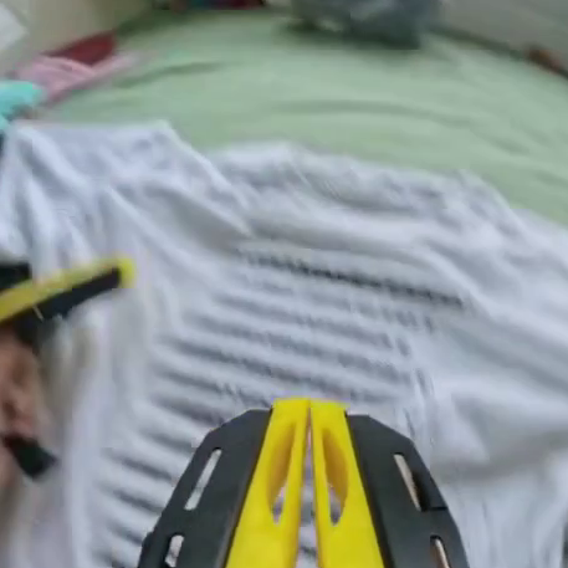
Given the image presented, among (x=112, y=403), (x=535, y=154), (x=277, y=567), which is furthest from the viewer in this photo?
(x=535, y=154)

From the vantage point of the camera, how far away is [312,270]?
0.33m

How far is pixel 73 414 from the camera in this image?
10.14 inches

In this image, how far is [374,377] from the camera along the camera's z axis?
10.18 inches

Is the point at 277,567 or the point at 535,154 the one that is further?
the point at 535,154

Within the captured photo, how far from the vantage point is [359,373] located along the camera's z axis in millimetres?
262

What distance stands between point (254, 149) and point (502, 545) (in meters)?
0.49

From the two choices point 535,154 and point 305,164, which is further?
point 535,154

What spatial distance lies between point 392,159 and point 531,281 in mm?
236

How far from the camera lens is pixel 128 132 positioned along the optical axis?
0.40 m

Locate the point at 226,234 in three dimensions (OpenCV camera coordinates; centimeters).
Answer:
(-5.7, -5.2, 36.1)

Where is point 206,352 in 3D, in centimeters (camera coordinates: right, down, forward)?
(-6.6, 5.5, 28.9)

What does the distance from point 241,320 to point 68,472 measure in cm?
20.0

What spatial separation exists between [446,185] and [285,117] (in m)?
0.27

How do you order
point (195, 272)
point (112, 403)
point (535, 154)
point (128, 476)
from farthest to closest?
point (535, 154), point (195, 272), point (112, 403), point (128, 476)

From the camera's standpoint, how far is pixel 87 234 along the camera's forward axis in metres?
0.33

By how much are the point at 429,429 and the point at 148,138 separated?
0.43 meters

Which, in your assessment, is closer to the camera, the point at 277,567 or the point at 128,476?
the point at 277,567

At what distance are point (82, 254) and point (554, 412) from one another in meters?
0.43

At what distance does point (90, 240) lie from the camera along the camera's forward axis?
1.077ft

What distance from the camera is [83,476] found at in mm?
229

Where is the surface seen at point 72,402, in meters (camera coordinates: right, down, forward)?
(-0.188, 0.087, 0.263)

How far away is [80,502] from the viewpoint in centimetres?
21.6
